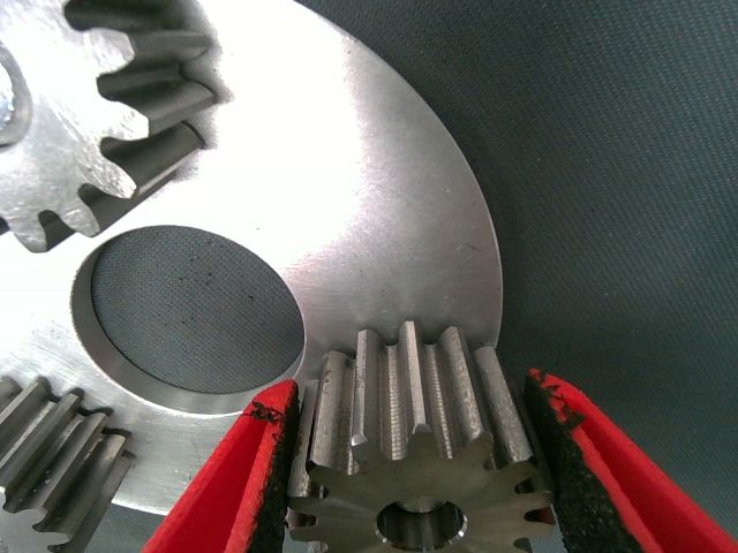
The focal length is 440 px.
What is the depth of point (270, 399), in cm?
8.2
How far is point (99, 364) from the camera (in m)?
0.102
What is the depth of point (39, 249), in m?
0.064
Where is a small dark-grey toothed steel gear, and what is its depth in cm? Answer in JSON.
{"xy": [413, 454], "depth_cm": 7.1}
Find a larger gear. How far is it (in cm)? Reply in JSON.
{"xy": [96, 98], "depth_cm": 5.6}
